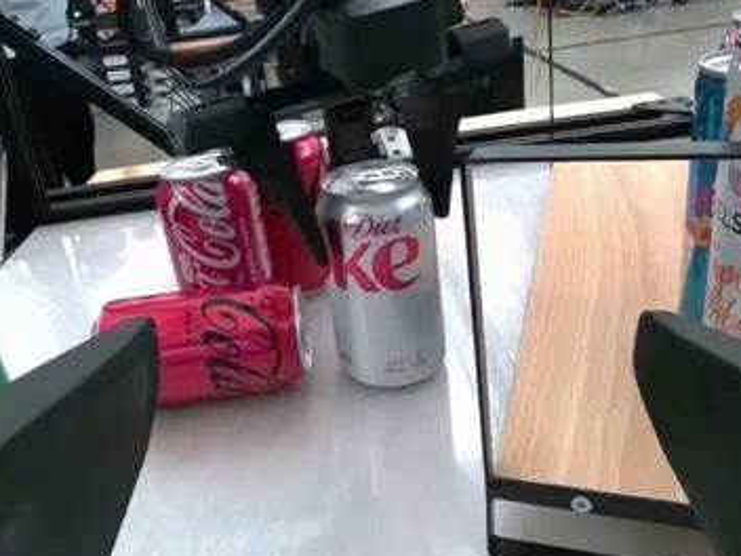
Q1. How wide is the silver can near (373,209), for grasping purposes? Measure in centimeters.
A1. About 5.8 cm.

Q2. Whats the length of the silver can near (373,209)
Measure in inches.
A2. 5.2 in, roughly.

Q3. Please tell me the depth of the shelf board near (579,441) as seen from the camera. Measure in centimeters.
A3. Roughly 28.3 cm.

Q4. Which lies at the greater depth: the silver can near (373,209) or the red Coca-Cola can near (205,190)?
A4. That's the red Coca-Cola can.

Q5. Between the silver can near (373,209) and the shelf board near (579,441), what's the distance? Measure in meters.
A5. About 0.146 m.

